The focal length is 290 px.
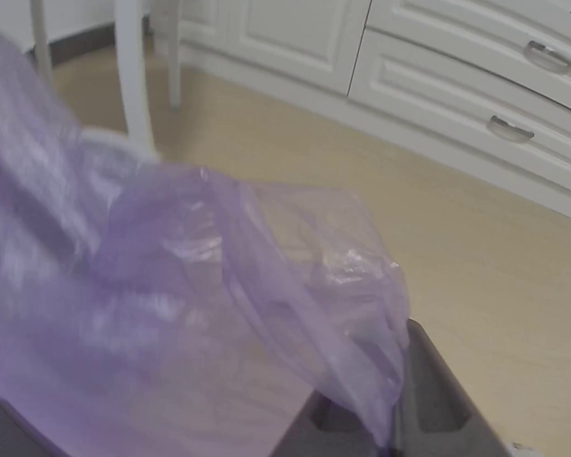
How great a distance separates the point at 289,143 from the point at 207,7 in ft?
1.653

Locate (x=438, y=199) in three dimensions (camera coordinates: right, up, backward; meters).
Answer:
(0.318, 0.054, -0.542)

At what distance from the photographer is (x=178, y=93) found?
67.5cm

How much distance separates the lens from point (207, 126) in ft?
2.180

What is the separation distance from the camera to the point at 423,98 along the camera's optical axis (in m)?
0.544

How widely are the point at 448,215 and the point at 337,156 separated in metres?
0.278

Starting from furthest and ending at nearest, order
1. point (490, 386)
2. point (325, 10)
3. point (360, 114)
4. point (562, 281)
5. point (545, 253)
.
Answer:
point (360, 114)
point (325, 10)
point (545, 253)
point (562, 281)
point (490, 386)

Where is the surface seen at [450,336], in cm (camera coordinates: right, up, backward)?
(21.9, -16.3, -35.3)

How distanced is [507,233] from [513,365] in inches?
11.47

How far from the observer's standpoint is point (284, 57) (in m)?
0.676

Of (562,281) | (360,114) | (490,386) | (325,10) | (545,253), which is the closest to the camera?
(490,386)

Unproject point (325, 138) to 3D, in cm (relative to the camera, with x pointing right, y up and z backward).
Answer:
(9.1, 21.3, -66.5)

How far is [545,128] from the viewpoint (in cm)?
41.4

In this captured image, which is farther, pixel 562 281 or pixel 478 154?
pixel 478 154

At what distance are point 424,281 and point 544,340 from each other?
22.6 cm

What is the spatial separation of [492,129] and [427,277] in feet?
1.252

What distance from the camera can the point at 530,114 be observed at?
16.39 inches

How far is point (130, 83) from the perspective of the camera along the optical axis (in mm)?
306

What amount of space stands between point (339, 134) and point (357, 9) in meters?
0.302

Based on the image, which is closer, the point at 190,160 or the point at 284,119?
the point at 190,160

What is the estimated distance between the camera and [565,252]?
43.7 cm

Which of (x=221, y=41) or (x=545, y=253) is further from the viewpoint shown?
(x=221, y=41)

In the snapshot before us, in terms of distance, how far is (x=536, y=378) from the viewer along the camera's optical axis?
29.1 centimetres
